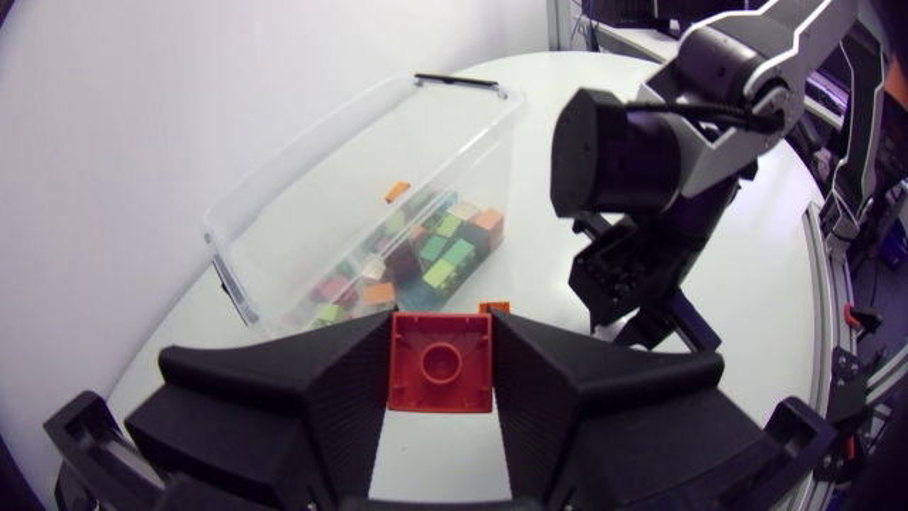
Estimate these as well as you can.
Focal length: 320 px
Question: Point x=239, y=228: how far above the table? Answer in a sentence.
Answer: Its height is 14.2 cm.

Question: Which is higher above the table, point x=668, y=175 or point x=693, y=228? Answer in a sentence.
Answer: Point x=668, y=175 is higher.

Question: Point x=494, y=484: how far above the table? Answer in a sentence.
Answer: Its height is 0.0 cm.

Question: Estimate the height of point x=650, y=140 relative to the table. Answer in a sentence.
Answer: Its height is 21.1 cm.

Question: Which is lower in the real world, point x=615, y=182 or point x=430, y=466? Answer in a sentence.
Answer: Point x=430, y=466 is lower.

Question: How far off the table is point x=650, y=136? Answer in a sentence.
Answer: Its height is 21.2 cm.

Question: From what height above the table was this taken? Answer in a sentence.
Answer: The camera is at 29.9 cm.

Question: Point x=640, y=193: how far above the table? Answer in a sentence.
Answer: Its height is 18.6 cm.

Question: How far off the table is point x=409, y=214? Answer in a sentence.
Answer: Its height is 16.8 cm.

